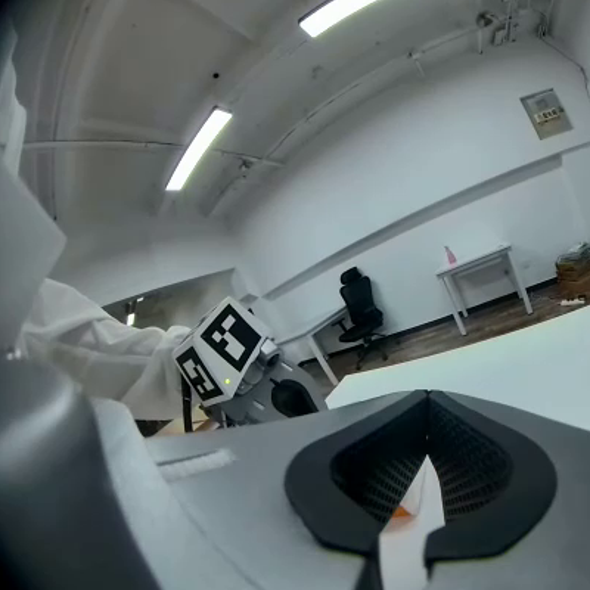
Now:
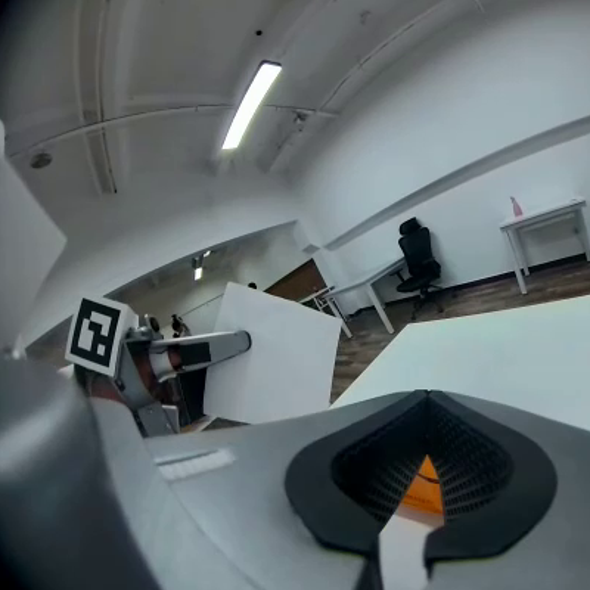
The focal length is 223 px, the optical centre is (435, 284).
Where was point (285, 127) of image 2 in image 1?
[230, 173]
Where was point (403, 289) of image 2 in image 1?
[346, 339]
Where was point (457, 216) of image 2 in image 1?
[396, 265]
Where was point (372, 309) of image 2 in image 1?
[314, 361]
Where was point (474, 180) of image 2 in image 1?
[410, 231]
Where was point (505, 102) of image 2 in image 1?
[438, 160]
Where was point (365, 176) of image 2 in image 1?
[306, 226]
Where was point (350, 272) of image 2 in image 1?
[290, 323]
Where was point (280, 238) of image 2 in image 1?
[216, 287]
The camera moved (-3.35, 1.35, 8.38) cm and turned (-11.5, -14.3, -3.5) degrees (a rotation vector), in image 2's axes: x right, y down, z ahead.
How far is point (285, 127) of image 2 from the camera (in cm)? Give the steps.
Match in image 1: (230, 173)
Lens distortion: too large to triangulate
Estimated depth ≈ 217.5 cm
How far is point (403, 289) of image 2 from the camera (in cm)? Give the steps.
Match in image 1: (346, 339)
Lens distortion: small
With the camera's turn undone = (346, 339) rotated by (11.5, 14.3, 3.5) degrees = (406, 288)
Shift in x = 406 − 403 = 3 px, too small to triangulate
Estimated depth ≈ 245.4 cm
